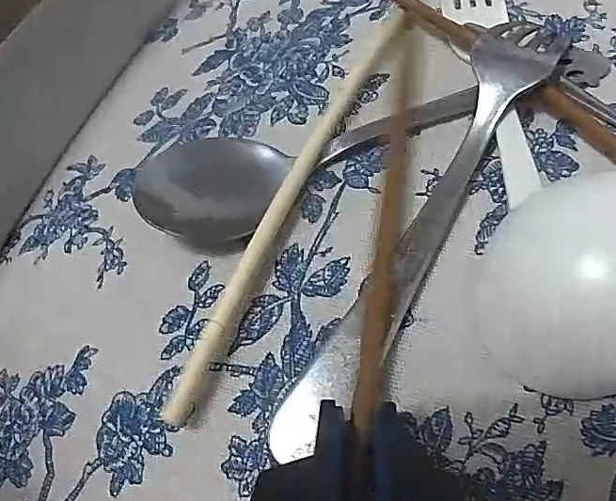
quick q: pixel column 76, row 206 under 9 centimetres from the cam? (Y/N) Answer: N
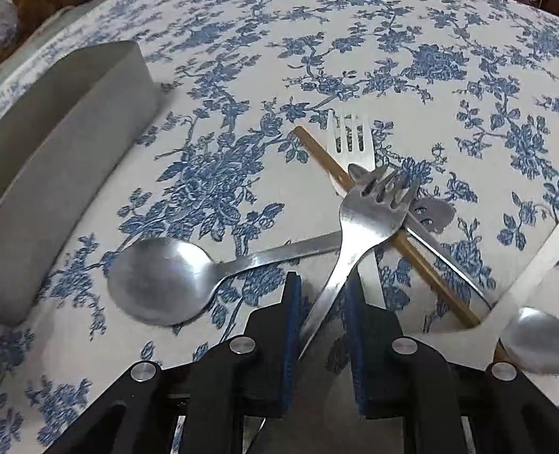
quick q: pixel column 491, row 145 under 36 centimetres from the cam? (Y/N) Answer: Y
